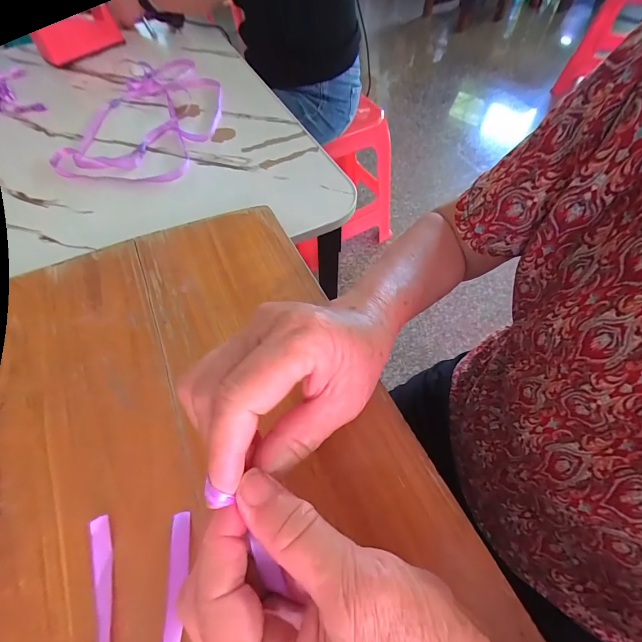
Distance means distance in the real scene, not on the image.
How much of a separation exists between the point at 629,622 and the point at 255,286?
0.39 meters

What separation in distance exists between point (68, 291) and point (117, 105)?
0.46 m

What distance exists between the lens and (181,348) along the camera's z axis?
0.899 ft

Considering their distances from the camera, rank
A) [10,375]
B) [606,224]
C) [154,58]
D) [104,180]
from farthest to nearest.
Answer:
1. [154,58]
2. [104,180]
3. [10,375]
4. [606,224]

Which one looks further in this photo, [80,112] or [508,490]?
[80,112]

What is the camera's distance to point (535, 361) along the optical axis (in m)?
0.30

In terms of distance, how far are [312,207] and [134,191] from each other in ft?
0.80

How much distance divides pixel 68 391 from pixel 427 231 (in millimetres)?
327

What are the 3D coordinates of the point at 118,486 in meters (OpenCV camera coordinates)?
(-0.128, 0.105, 0.218)

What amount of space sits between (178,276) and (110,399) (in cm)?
12.1

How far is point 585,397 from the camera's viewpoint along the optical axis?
23.5 centimetres

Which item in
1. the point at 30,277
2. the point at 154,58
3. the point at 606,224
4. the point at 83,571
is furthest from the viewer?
the point at 154,58

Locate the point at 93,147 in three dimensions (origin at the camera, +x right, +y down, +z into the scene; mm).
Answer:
(-350, -266, 529)

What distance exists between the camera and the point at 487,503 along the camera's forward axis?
1.188 ft

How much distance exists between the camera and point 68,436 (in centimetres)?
23.8

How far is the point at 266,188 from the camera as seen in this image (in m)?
0.48

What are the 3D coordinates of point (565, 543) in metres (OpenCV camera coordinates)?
(0.202, 0.184, 0.284)

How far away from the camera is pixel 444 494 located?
0.23 meters

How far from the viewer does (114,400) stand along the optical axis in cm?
25.1

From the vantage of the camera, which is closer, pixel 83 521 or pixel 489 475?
pixel 83 521

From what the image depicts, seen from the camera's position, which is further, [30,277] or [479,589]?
[30,277]

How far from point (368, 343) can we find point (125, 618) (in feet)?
0.65

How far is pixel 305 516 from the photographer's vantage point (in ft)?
0.44
